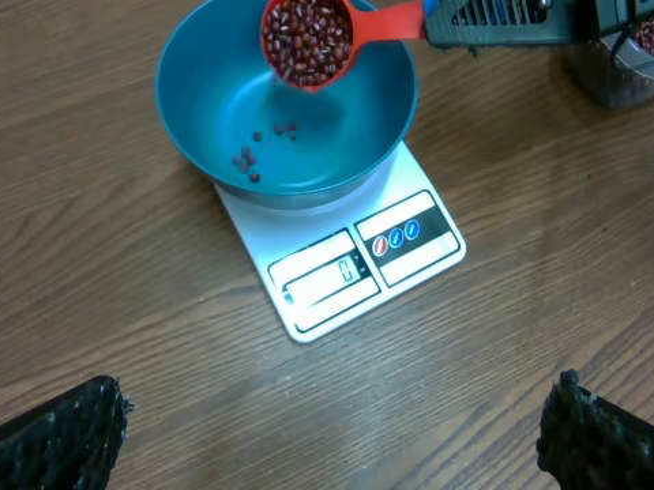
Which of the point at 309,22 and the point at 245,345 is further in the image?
the point at 245,345

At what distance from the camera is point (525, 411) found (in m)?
0.316

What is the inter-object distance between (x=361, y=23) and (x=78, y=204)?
262mm

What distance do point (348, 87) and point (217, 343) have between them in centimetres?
22.2

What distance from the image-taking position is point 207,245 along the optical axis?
35.3 centimetres

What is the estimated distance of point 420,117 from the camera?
1.310ft

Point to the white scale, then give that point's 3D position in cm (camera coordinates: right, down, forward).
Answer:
(360, 266), at (2.5, 1.6, 33.1)

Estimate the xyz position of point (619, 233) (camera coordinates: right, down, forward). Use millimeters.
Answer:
(249, -10, 366)

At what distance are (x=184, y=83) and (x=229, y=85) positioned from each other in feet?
0.158

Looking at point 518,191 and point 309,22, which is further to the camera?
point 518,191

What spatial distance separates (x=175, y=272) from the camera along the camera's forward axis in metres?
0.345

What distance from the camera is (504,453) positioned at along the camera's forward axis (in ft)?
1.005

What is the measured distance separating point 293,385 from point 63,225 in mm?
222

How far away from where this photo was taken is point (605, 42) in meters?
0.353

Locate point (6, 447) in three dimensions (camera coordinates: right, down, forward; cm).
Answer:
(-4.7, 3.0, 6.6)

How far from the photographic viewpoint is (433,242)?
34.1 centimetres

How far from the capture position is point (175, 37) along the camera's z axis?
289 millimetres

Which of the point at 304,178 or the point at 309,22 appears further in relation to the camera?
the point at 304,178
